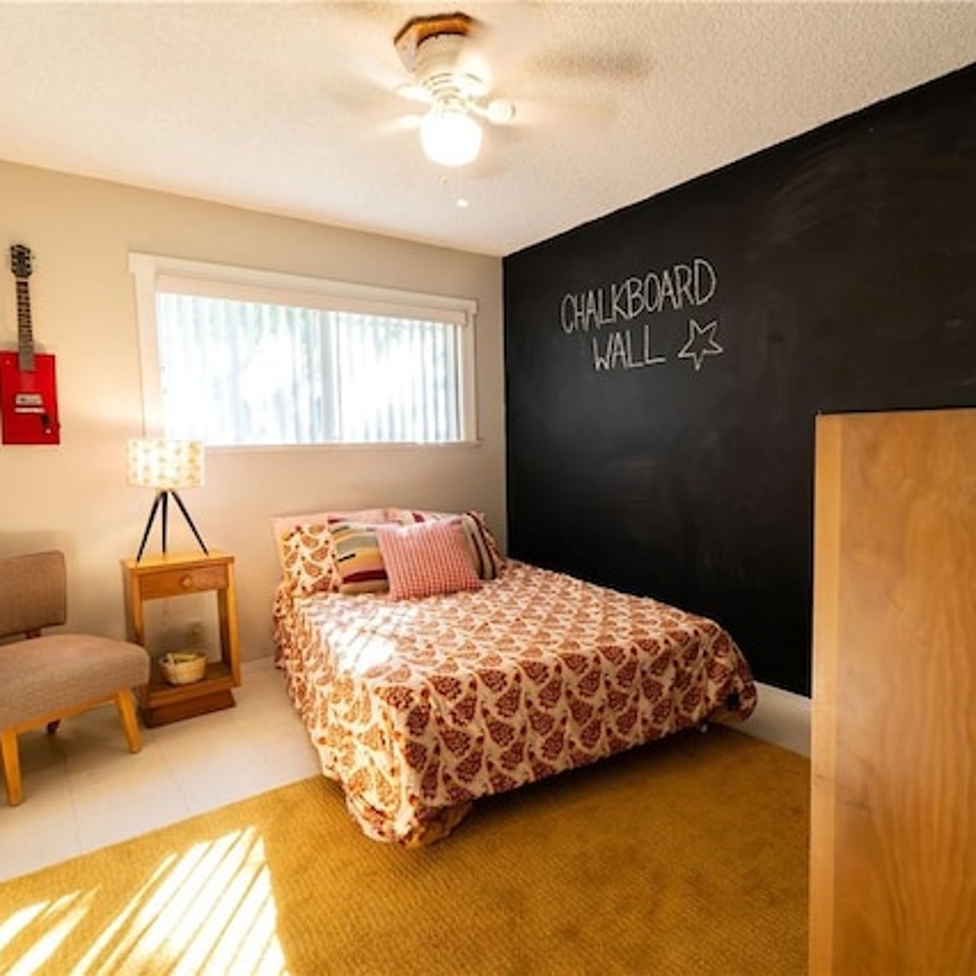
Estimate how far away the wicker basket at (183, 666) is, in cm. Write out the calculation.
Endpoints: (160, 666), (206, 666)
Physical size ≈ 20.8 cm
Apparent size = 206 − 160 = 46 px
Focal length ≈ 660 px
Distance from the camera = focal length × physical size ÷ apparent size = 660 × 20.8 ÷ 46 = 298.4 cm
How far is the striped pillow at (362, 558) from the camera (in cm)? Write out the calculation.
Endpoints: (358, 523), (358, 594)
Physical size ≈ 33.8 cm
Apparent size = 594 − 523 = 71 px
Distance from the camera = focal length × physical size ÷ apparent size = 660 × 33.8 ÷ 71 = 314.2 cm
